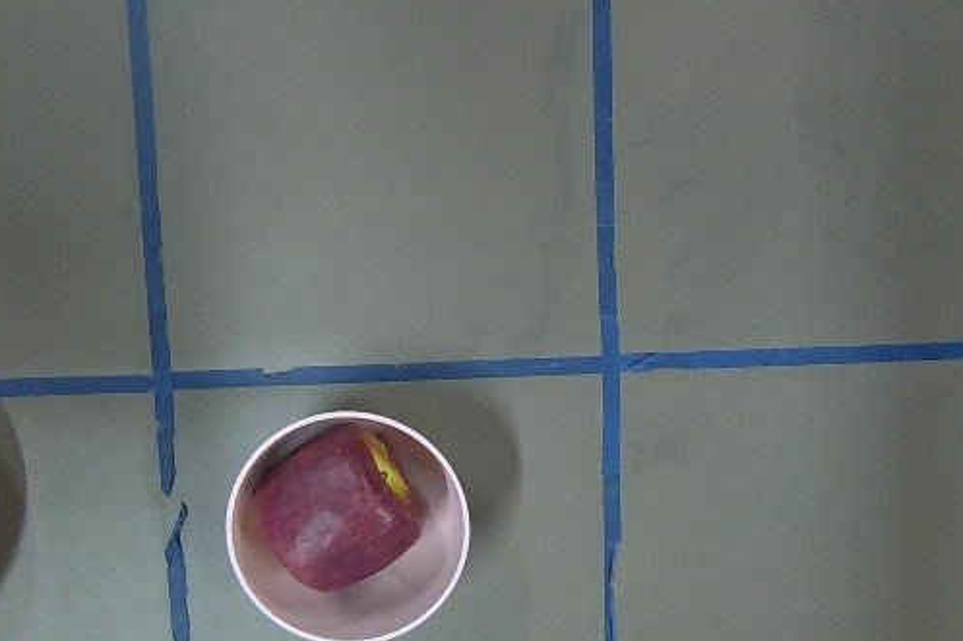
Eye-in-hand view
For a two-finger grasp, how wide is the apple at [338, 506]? about 76 mm
